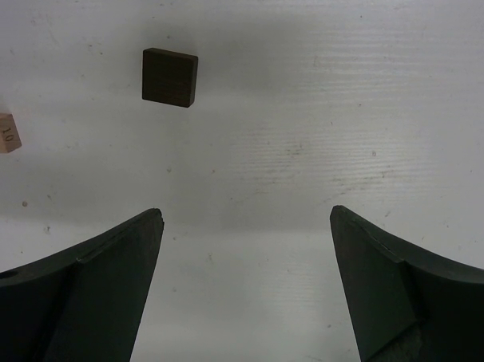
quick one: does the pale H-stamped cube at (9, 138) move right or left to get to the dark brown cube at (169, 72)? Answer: right
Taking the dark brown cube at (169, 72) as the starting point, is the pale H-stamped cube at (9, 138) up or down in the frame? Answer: down
